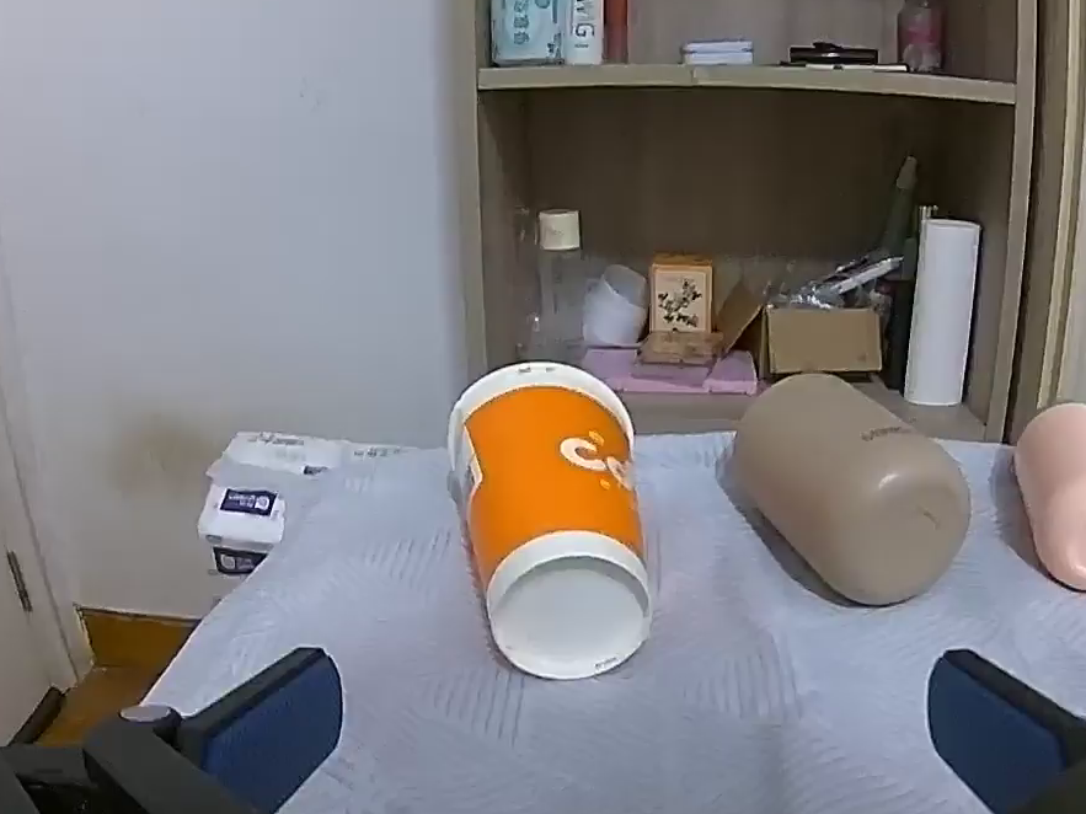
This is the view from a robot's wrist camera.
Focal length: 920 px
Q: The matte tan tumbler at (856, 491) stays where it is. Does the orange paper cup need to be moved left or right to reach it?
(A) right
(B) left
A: A
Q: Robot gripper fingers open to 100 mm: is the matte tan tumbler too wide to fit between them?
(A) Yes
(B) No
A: B
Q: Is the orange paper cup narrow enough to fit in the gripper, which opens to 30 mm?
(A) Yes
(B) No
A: B
